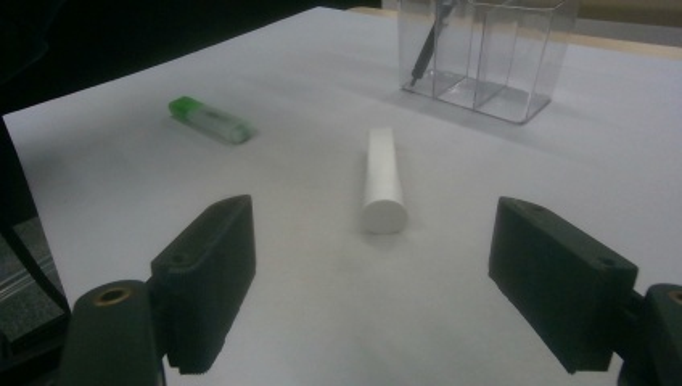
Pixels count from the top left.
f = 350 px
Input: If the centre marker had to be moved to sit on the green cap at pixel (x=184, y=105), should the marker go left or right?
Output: left
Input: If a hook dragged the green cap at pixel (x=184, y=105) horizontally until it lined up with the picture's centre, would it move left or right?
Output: right
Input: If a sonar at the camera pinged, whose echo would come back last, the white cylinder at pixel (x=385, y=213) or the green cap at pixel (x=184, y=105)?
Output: the green cap
